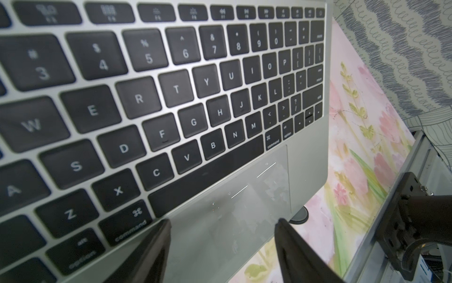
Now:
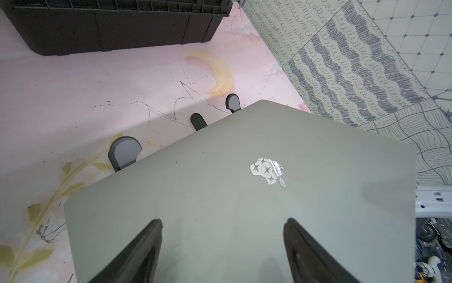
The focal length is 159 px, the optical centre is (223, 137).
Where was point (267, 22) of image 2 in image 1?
out of view
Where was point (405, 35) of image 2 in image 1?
out of view
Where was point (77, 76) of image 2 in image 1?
out of view
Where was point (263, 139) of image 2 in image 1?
out of view
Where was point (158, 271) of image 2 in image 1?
moved
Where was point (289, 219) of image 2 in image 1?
on the gripper
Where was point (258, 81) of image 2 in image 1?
hidden
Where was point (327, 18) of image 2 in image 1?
out of view
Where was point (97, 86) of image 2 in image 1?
out of view
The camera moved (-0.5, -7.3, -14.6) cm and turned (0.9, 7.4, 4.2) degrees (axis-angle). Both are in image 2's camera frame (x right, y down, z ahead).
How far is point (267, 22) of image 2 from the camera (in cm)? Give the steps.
Same point in image 1: out of view, so can't triangulate
Depth ≈ 68.3 cm
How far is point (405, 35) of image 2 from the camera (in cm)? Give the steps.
Same point in image 1: out of view, so can't triangulate
Depth ≈ 43.9 cm
